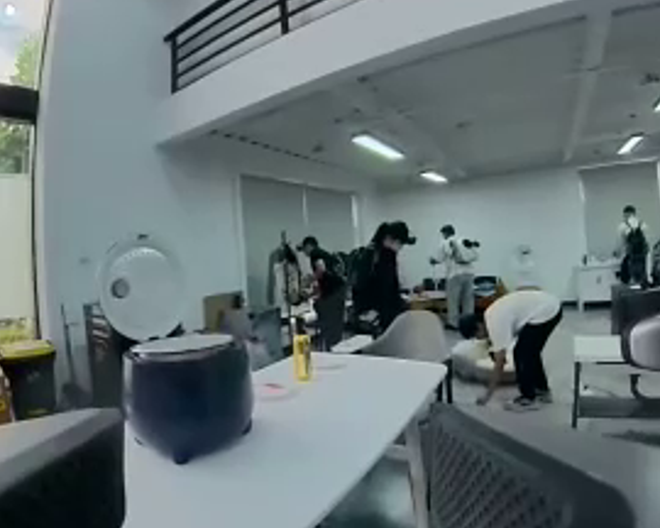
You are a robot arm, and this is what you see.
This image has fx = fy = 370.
By my estimate, the point at x=463, y=62 is 4.26 meters from the camera.
The estimated distance from the point at x=37, y=257 to the point at x=42, y=257 is 0.18 meters.
The depth of the point at x=18, y=86 is 3.70 meters.
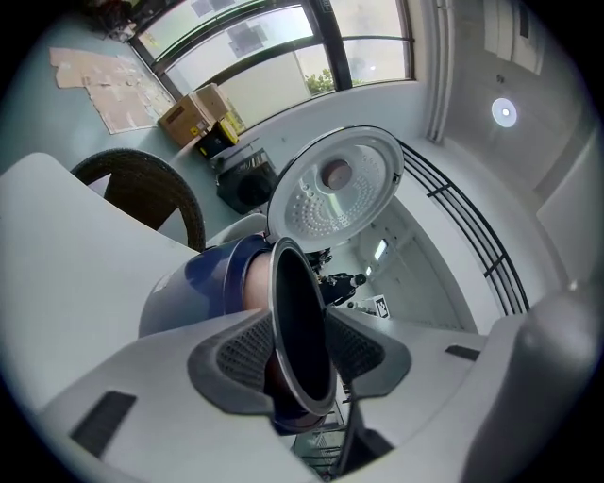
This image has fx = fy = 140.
By my estimate, the point at x=415, y=276 is 4.02 meters from the camera.
The estimated distance from the point at x=422, y=223 to the point at x=230, y=191 is 4.07 meters.
The depth of the point at x=335, y=111 is 3.04 meters.
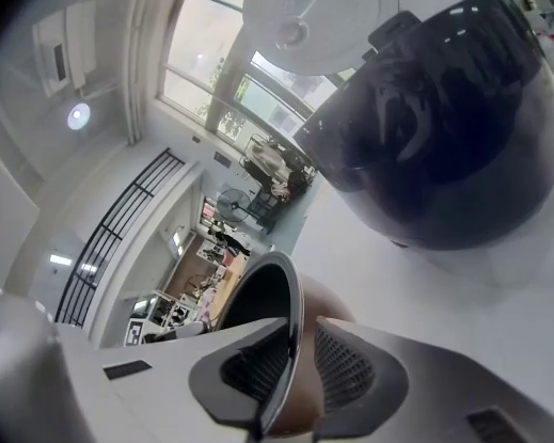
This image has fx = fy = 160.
By my estimate, the point at x=202, y=149 is 6.09 meters from the camera.
The estimated distance from the point at x=149, y=230 to the point at x=280, y=125 is 5.44 meters.
The depth of the point at x=280, y=207 is 6.53 meters.
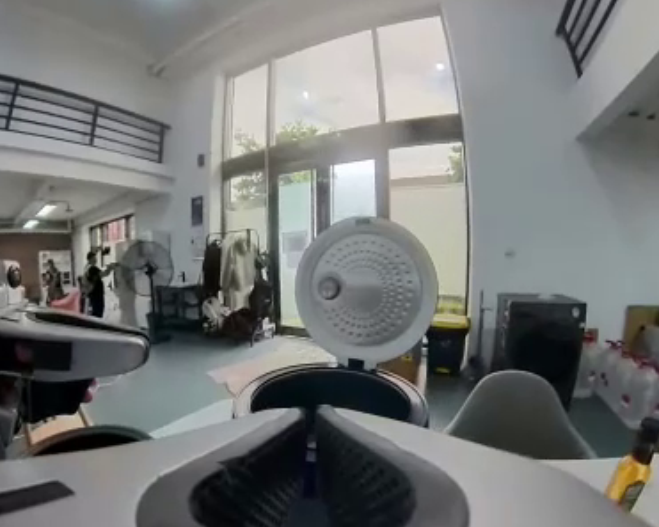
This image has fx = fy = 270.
By my estimate, the point at x=214, y=302 is 5.59 meters from the camera.
The estimated distance from the point at x=480, y=283 to the point at x=491, y=64 is 3.69 meters.
The depth of the point at x=263, y=174 is 5.92 meters.
